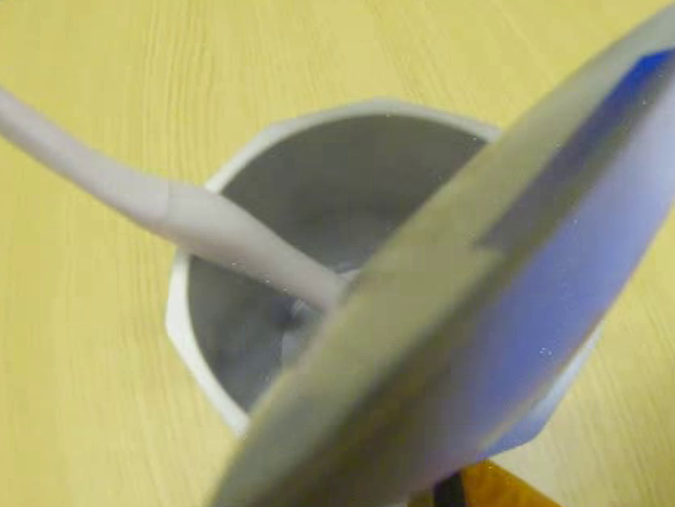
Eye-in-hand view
Estimate the distance between the camera and pixel x=92, y=337. Reply in plain English. Answer: 20 centimeters or so.
When you look at this photo, can you tell me which of the two, pixel x=127, y=308 or pixel x=125, y=466, is positioned farther away from the camera that took it? Reply in plain English. Answer: Farther: pixel x=127, y=308
Along the viewing direction, how far away is pixel x=53, y=52? Reply in plain English. Answer: Depth: 30 centimeters.
the depth at pixel x=48, y=202? Reply in plain English. Answer: Somewhere near 24 centimeters.
distance camera pixel x=178, y=310
Reply in plain English. Answer: Approximately 8 centimeters.
From where this photo was taken, how far away is pixel x=103, y=348? Reply in plain English. Answer: About 20 centimeters from the camera.
Any idea how far pixel x=178, y=310 is from pixel x=92, y=337? Reply in plain English. Answer: That's roughly 15 centimeters.
Based on this photo, what's the distance between pixel x=103, y=348 and pixel x=125, y=466? Reply in plain English. Answer: I'd say 6 centimeters.
